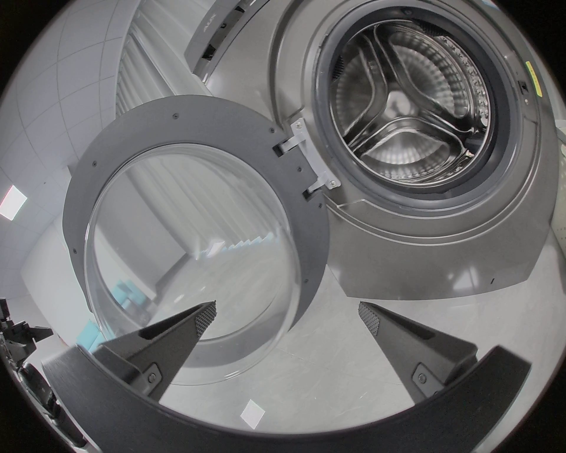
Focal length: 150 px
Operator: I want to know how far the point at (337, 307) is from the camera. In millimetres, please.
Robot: about 492 millimetres
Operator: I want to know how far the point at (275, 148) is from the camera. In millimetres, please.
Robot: about 210 millimetres
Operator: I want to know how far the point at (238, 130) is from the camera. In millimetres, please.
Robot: about 185 millimetres
